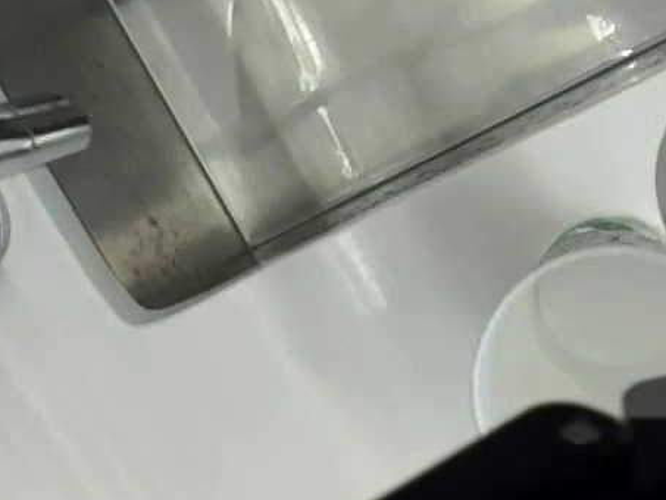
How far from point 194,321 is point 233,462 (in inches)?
2.55

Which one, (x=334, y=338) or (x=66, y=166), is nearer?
(x=334, y=338)

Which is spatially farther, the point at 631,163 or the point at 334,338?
the point at 334,338

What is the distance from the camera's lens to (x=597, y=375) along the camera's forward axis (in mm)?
410

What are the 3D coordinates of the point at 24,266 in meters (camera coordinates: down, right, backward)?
(0.007, -0.126, -0.484)

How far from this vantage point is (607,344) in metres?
0.409

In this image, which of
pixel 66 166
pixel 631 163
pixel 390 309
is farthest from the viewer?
pixel 66 166

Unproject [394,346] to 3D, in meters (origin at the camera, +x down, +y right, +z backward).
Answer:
(0.040, 0.026, -0.450)

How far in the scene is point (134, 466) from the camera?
0.494 meters

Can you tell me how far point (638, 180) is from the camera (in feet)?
1.336

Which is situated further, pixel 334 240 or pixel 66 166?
pixel 66 166

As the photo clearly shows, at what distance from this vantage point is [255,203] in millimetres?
628

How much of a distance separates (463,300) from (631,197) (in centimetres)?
8.0

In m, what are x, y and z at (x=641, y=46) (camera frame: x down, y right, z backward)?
(-0.108, 0.161, -0.549)

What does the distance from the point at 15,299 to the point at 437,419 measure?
0.607ft

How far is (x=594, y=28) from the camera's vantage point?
0.554 m

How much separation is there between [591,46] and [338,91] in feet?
0.460

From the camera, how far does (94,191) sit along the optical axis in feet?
1.691

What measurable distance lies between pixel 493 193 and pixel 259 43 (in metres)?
0.228

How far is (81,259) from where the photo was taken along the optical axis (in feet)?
1.574

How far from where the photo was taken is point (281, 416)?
47.1cm

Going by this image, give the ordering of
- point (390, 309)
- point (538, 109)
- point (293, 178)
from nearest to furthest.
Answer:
point (390, 309) < point (538, 109) < point (293, 178)

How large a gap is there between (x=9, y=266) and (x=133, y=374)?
0.068 m
